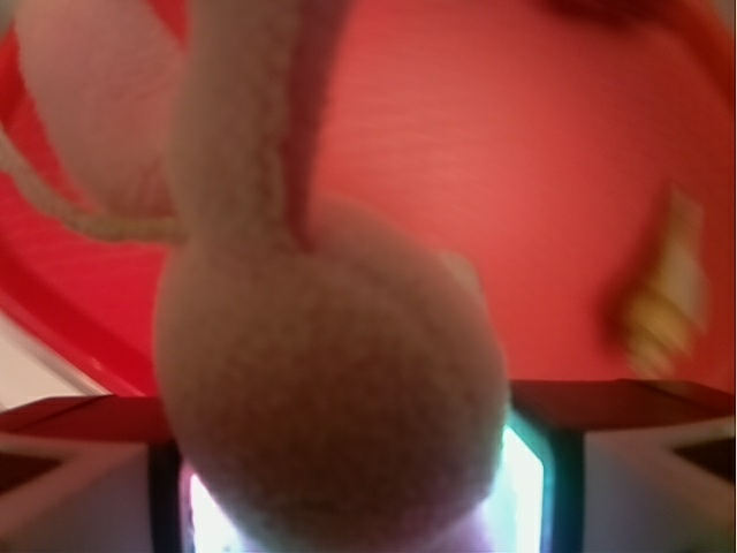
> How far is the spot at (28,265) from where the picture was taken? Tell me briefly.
Approximately 201 millimetres.
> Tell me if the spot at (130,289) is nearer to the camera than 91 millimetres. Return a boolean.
false
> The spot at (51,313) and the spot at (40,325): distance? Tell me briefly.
The distance is about 8 millimetres.
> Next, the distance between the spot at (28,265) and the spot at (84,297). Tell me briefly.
Straight line: 37 millimetres.
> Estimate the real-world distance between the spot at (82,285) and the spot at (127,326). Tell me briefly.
The distance is about 34 millimetres.
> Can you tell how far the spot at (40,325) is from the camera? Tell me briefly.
Depth: 195 millimetres.
